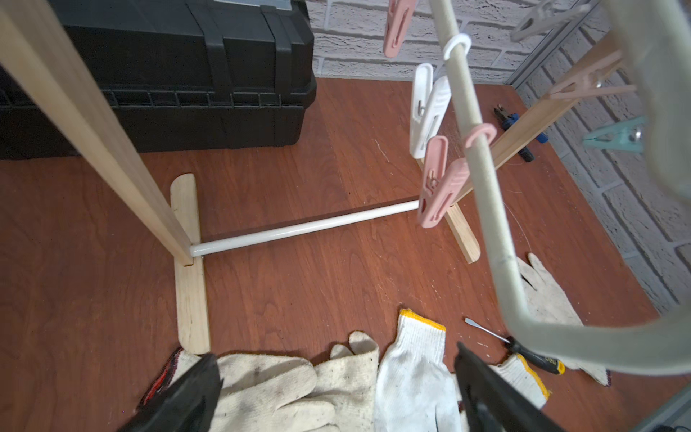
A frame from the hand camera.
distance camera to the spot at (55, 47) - 10cm.
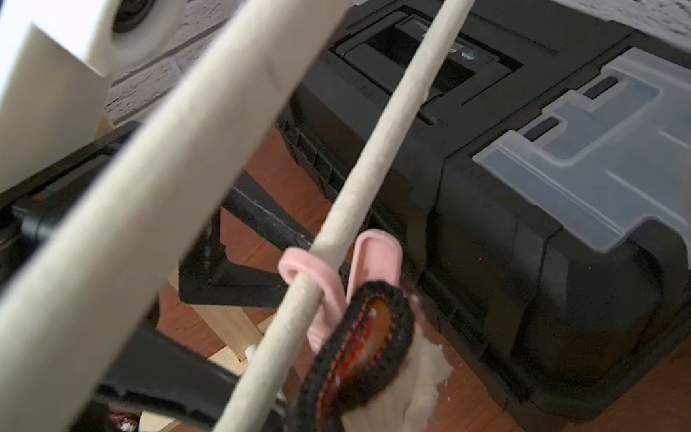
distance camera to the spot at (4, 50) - 10cm.
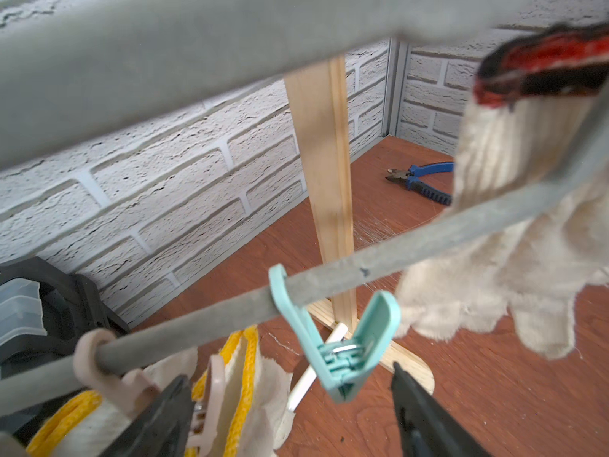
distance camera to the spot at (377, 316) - 9cm.
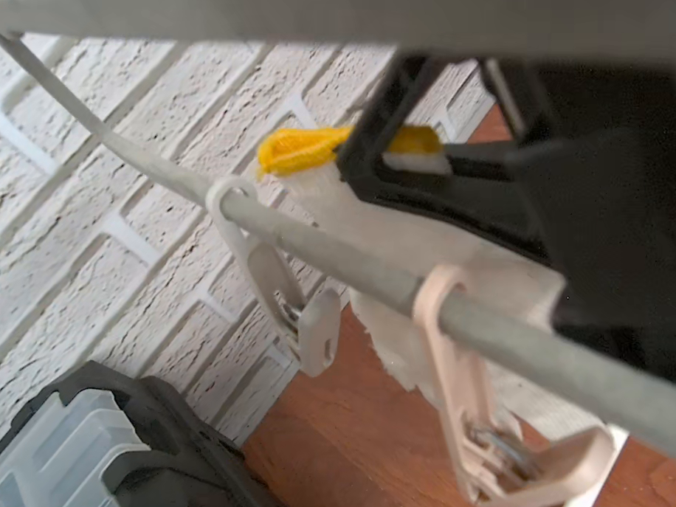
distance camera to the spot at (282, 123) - 45cm.
